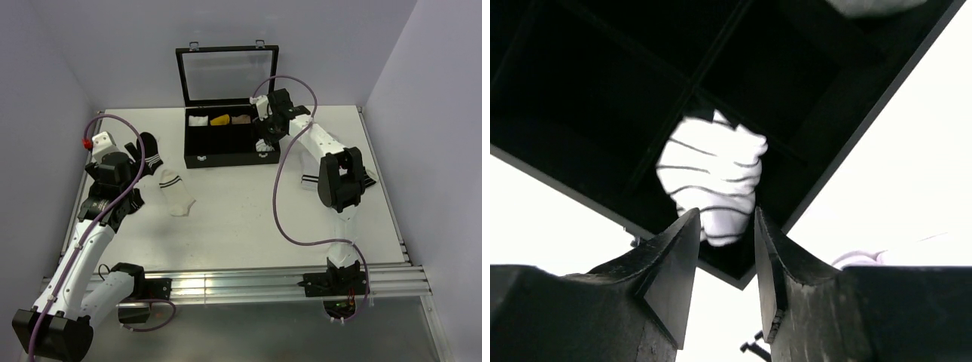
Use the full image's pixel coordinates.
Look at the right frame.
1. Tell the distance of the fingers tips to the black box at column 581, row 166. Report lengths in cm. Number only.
9.2
